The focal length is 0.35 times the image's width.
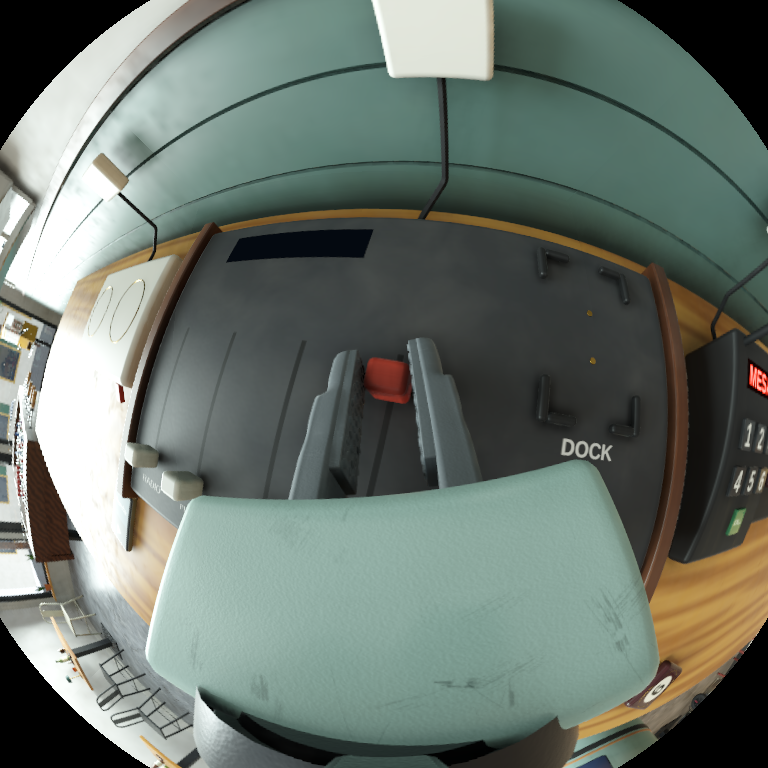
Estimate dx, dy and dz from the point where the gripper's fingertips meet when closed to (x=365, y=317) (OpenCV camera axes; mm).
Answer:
(-11, -14, 10)

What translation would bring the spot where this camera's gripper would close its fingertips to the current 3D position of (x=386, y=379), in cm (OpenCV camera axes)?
(0.0, 2.0, -2.6)

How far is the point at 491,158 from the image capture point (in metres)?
0.17

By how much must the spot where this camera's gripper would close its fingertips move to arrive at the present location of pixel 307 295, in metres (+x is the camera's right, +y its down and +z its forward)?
(-0.047, -0.031, 0.021)

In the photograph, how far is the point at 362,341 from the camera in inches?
5.51

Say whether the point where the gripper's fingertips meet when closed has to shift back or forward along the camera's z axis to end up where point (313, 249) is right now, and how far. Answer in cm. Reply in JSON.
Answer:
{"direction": "forward", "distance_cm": 3.0}

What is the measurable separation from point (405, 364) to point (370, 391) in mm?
18

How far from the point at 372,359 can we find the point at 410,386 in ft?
0.07

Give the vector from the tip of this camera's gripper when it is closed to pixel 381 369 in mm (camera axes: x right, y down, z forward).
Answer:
(-2, 16, -25)

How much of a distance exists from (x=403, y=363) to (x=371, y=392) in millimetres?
19

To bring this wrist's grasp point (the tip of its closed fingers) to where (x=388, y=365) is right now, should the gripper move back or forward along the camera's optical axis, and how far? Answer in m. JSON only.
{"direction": "back", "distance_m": 0.025}

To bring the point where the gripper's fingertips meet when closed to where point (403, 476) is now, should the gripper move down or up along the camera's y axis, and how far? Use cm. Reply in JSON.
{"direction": "down", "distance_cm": 6.5}

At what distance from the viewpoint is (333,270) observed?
15.5 cm

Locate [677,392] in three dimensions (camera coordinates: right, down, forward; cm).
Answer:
(17.9, 0.5, 9.5)

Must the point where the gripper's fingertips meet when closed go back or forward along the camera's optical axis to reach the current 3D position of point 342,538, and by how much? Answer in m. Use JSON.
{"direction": "back", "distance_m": 0.096}

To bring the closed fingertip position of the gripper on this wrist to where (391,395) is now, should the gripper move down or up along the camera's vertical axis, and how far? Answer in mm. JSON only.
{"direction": "down", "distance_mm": 27}

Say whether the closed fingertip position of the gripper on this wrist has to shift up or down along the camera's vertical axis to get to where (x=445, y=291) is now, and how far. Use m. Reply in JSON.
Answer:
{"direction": "up", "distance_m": 0.028}

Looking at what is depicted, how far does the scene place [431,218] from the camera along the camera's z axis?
0.23 m

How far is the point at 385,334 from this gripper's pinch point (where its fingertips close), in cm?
0.7

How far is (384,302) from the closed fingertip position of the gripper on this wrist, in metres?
0.03
